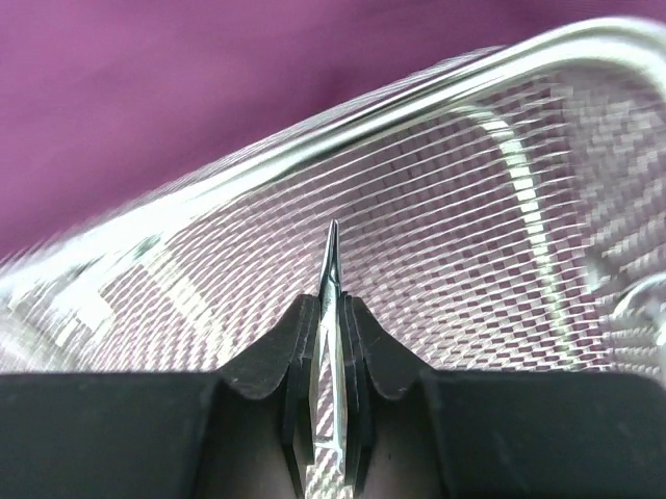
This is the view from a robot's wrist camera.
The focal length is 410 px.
Question: Let me check the distance from the spot at pixel x=568, y=385 to the thin silver instrument at x=331, y=265.
(A) 221 millimetres (B) 156 millimetres (C) 110 millimetres (D) 313 millimetres
Answer: (C) 110 millimetres

Question: Let me check the distance from the spot at pixel x=441, y=310 to the spot at pixel x=635, y=66.
(A) 110 millimetres (B) 168 millimetres
Answer: (A) 110 millimetres

Question: Let me check the distance from the spot at pixel x=248, y=240 to the spot at pixel x=207, y=156.
(A) 38 millimetres (B) 57 millimetres
Answer: (A) 38 millimetres

Question: Let me check the distance from the spot at pixel x=412, y=147 to the spot at pixel x=389, y=66.
(A) 54 millimetres (B) 104 millimetres (C) 28 millimetres (D) 14 millimetres
Answer: (C) 28 millimetres

Question: Quick sanity check: the thin silver instrument at x=331, y=265 more than 70 millimetres out from the camera?
(A) Yes (B) No
Answer: (A) Yes

Question: Find the distance between the spot at pixel x=441, y=310 and the camera.
(A) 181 millimetres (B) 363 millimetres (C) 256 millimetres (D) 127 millimetres
Answer: (A) 181 millimetres

Question: Estimate depth: the spot at pixel x=568, y=385.
(A) 145 millimetres (B) 15 millimetres (C) 32 millimetres (D) 68 millimetres
Answer: (C) 32 millimetres

Question: Determine whether the spot at pixel x=389, y=66 is located at a distance greater than 200 millimetres from the camera.
(A) Yes (B) No
Answer: (B) No

